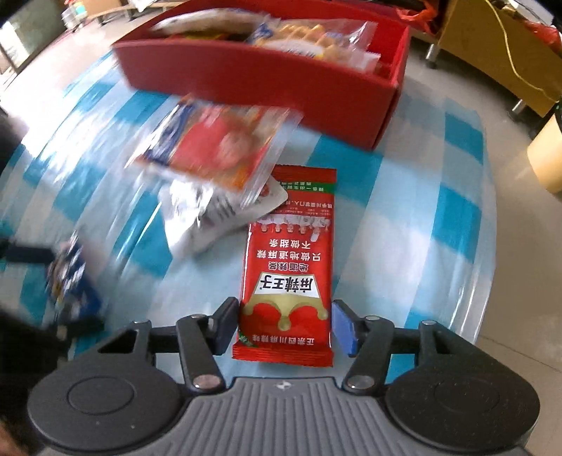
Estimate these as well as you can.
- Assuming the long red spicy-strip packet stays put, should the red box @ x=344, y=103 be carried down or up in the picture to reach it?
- Down.
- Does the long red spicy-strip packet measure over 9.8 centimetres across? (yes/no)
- No.
